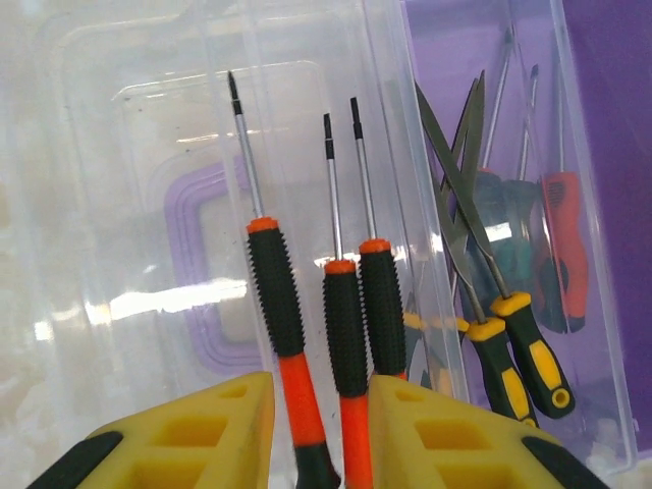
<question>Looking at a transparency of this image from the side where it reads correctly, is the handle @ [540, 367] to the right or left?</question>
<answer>right</answer>
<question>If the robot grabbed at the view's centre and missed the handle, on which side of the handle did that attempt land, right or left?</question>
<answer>left</answer>
